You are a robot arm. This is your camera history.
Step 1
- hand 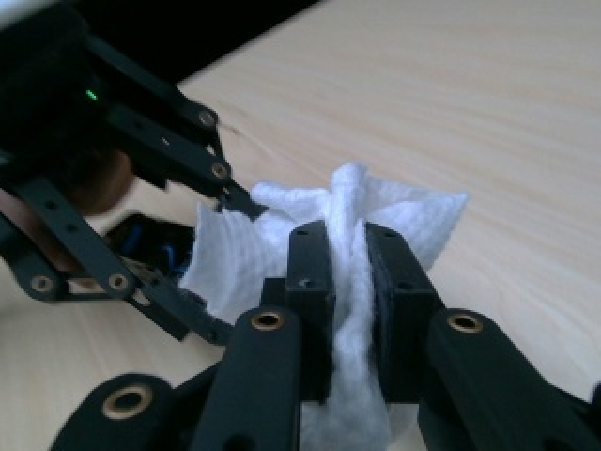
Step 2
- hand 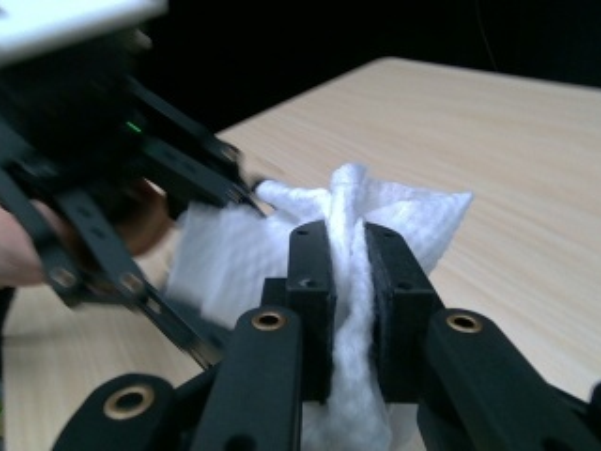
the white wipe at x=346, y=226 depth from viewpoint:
9.9 cm
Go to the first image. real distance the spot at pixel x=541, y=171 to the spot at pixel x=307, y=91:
23.7 cm
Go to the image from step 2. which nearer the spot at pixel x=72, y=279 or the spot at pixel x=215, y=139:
The spot at pixel x=72, y=279
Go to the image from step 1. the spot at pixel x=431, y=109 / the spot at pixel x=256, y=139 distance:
14.8 cm
